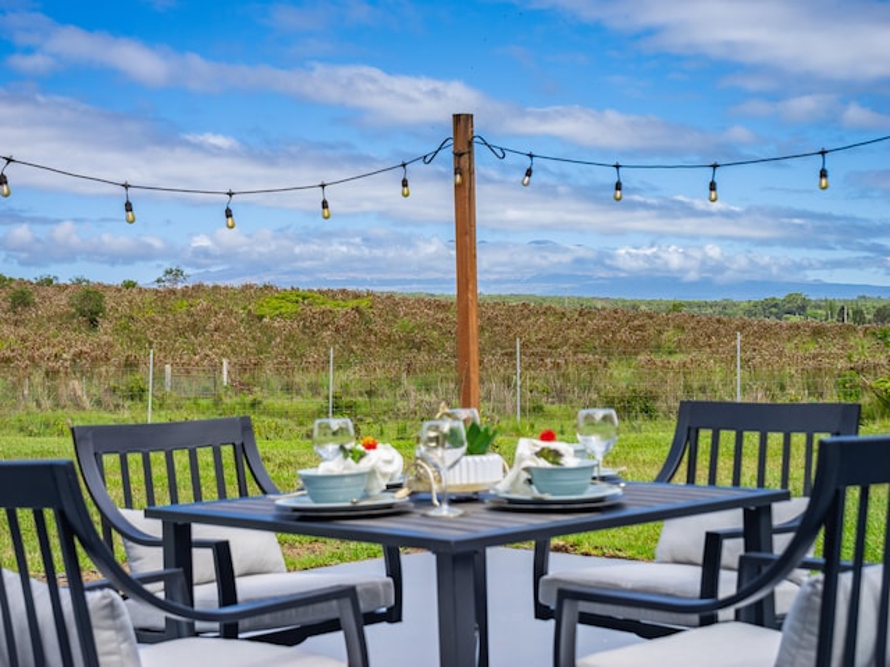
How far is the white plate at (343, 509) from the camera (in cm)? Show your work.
Edge pixels: (275, 504), (412, 505)
Real span ≈ 29.9 cm
Span in the image = √((412 − 275)² + (505 − 504)²) = 137 px
Focal length ≈ 1280 px
Depth = focal length × real span / span in the image = 1280 × 29.9 / 137 = 279.4 cm
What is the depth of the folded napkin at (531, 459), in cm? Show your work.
Edge pixels: (497, 492), (570, 444)
Real span ≈ 19.7 cm
Span in the image = √((570 − 497)² + (492 − 444)²) = 87 px
Depth = focal length × real span / span in the image = 1280 × 19.7 / 87 = 289.8 cm
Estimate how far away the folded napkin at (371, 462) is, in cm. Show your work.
Edge pixels: (319, 470), (403, 458)
Real span ≈ 19.6 cm
Span in the image = √((403 − 319)² + (470 − 458)²) = 85 px
Depth = focal length × real span / span in the image = 1280 × 19.6 / 85 = 295.2 cm
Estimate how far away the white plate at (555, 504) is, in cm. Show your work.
Edge pixels: (488, 506), (622, 493)
Real span ≈ 29.5 cm
Span in the image = √((622 − 488)² + (506 − 493)²) = 135 px
Depth = focal length × real span / span in the image = 1280 × 29.5 / 135 = 279.7 cm
